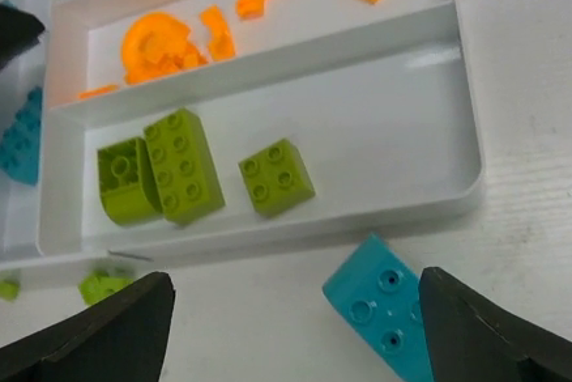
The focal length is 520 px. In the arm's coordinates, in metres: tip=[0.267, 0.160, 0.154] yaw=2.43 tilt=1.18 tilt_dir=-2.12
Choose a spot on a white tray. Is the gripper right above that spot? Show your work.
White tray: at (353, 79)
Going straight down, the gripper lands at: (352, 299)
Error right in the picture ≈ -0.016 m
Error up in the picture ≈ 0.133 m
Picture right, in the arm's axes = (cos(yaw), sin(yaw)) = (cos(2.43), sin(2.43)) = (-0.757, 0.653)
Picture up, in the arm's axes = (-sin(yaw), cos(yaw)) = (-0.653, -0.757)
Move = error right · picture right + error up · picture up = -0.016 · (-0.757, 0.653) + 0.133 · (-0.653, -0.757) = (-0.075, -0.111) m
Goal = tip + move = (0.267, 0.160) + (-0.075, -0.111) = (0.192, 0.049) m
Length of the move = √((-0.075)² + (-0.111)²) = 0.134 m
Lined up (within 0.02 m)? 0.134 ≥ 0.02, so no
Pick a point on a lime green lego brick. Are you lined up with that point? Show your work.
Lime green lego brick: at (129, 196)
Going straight down, the gripper lands at: (352, 299)
Error right in the picture ≈ -0.152 m
Error up in the picture ≈ 0.074 m
Picture right, in the arm's axes = (cos(yaw), sin(yaw)) = (cos(2.43), sin(2.43)) = (-0.757, 0.653)
Picture up, in the arm's axes = (-sin(yaw), cos(yaw)) = (-0.653, -0.757)
Move = error right · picture right + error up · picture up = -0.152 · (-0.757, 0.653) + 0.074 · (-0.653, -0.757) = (0.067, -0.155) m
Goal = tip + move = (0.267, 0.160) + (0.067, -0.155) = (0.334, 0.005) m
Length of the move = √(0.067² + (-0.155)²) = 0.169 m
Lined up (within 0.02 m)? 0.169 ≥ 0.02, so no
